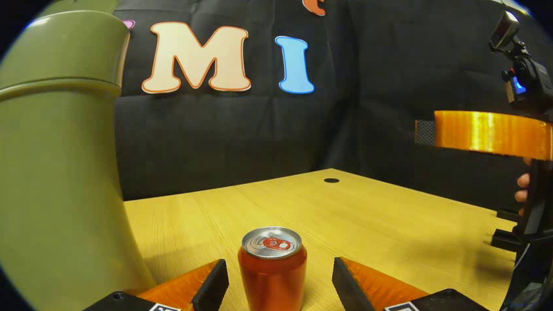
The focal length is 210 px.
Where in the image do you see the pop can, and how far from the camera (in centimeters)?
(273, 272), 11.9 centimeters

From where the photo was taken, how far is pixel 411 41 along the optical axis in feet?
2.409

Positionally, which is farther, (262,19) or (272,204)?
(262,19)

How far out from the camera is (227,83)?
0.644 meters

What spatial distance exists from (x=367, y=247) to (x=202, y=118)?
1.918 feet

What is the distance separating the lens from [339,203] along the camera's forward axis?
20.21 inches

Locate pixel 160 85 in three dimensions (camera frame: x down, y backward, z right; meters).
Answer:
(-0.237, -0.520, -0.336)

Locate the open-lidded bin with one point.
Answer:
[52,180]

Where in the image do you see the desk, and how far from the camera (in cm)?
[388, 219], 39.6 cm

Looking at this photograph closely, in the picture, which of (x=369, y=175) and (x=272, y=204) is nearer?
(x=272, y=204)

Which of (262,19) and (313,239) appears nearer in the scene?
(313,239)

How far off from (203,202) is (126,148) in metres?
0.292

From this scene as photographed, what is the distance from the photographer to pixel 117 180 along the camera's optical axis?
0.081 meters

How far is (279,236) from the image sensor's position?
0.488ft

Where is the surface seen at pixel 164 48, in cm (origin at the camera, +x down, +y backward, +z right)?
(-37.8, -50.3, -34.1)

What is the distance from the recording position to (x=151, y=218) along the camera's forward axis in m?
0.402

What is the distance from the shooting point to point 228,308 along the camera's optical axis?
0.161m

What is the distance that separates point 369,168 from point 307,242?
0.815m

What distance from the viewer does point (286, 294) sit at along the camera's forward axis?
12.8 centimetres

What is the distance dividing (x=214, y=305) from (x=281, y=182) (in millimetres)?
643
